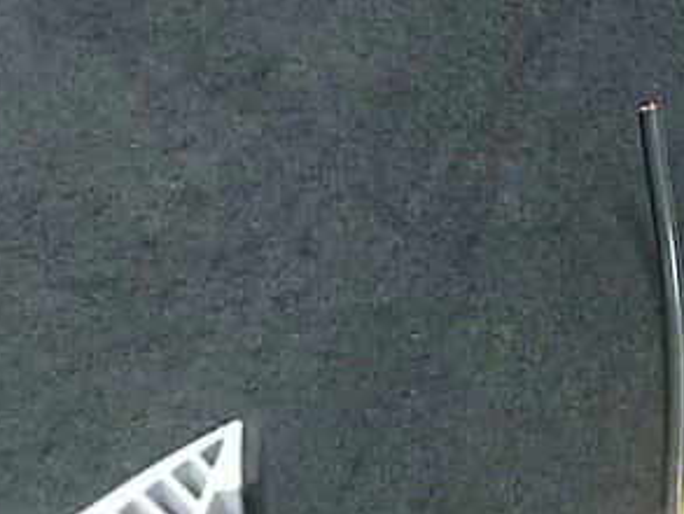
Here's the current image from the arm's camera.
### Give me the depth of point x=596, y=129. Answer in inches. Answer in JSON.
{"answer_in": 10}

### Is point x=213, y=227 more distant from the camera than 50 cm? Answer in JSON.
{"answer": false}

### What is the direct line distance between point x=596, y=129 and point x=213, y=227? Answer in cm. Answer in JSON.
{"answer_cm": 10}

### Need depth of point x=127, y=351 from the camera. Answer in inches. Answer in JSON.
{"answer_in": 9}

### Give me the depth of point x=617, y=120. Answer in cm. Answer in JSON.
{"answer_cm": 27}

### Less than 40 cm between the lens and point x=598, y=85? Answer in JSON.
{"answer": true}

